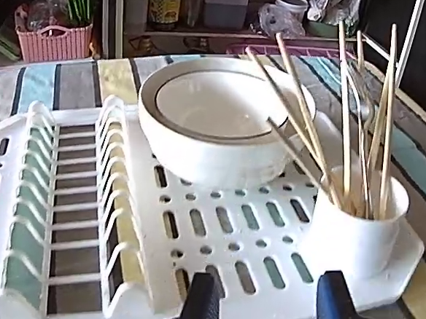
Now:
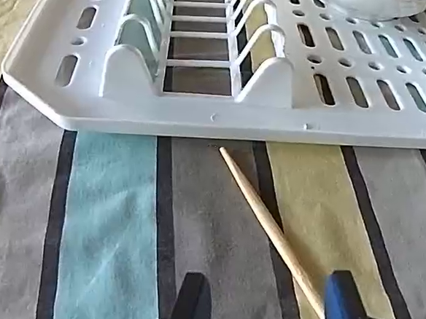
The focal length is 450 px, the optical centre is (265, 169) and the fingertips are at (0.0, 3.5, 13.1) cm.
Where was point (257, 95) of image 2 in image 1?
[122, 309]
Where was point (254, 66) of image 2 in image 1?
[120, 276]
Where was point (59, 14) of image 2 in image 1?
out of view
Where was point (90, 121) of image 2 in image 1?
out of view
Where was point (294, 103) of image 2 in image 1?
[155, 309]
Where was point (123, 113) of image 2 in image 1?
out of view
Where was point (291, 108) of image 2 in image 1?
[153, 315]
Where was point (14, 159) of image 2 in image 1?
out of view
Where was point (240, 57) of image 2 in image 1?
[109, 267]
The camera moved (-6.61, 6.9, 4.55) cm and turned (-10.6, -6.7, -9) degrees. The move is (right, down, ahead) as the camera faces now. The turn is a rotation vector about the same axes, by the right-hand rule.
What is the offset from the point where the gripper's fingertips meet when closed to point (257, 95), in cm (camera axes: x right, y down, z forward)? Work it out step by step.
Same point in image 1: (122, 309)
Lens distortion: too large to triangulate
Estimated depth ≈ 24.7 cm
Right of the camera = (x − centre x) × depth ÷ focal length = (257 − 265) × 24.7 ÷ 450 = -0.4 cm
Down from the camera = (y − centre y) × depth ÷ focal length = (95 − 169) × 24.7 ÷ 450 = -4.1 cm
Offset = (right, down, depth) − fingertips = (-0.4, -4.1, 24.7) − (0.0, 3.5, 13.1) = (-0.4, -7.6, 11.6) cm
Would closing now pinch that exact spot? no
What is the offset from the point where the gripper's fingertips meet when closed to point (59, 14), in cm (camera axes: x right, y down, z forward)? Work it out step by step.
Same point in image 1: out of view, so can't triangulate
Estimated depth ≈ 28.3 cm
Right of the camera ≈ -14.7 cm
Down from the camera ≈ -11.1 cm
Offset = (right, down, depth) − fingertips = (-14.7, -11.1, 28.3) − (0.0, 3.5, 13.1) = (-14.7, -14.6, 15.2) cm
Would closing now pinch that exact spot? no
